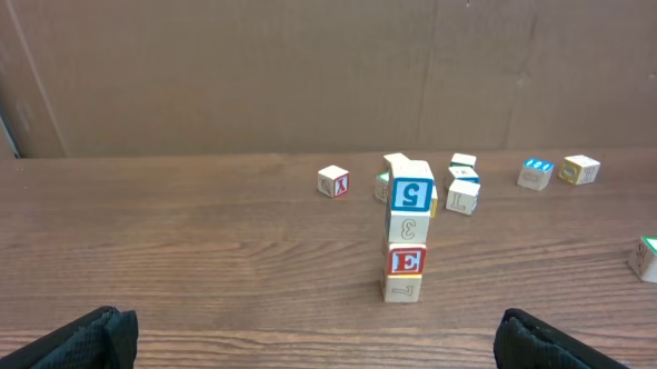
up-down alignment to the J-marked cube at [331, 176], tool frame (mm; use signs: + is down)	107
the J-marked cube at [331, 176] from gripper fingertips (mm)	384
